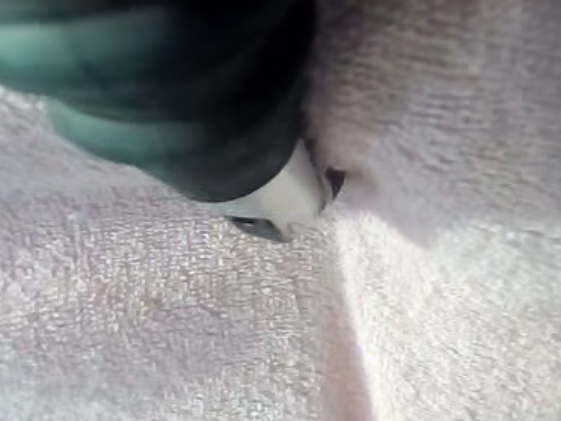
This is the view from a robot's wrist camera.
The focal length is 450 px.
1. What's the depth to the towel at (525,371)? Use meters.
0.109 meters.
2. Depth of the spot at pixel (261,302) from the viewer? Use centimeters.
11.8 centimeters.
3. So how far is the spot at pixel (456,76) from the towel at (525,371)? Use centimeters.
7.3 centimeters.
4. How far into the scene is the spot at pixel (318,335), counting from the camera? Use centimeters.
12.0 centimeters.
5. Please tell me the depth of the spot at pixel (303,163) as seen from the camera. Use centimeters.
9.5 centimeters.
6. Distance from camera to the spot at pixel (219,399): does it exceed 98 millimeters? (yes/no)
Yes.
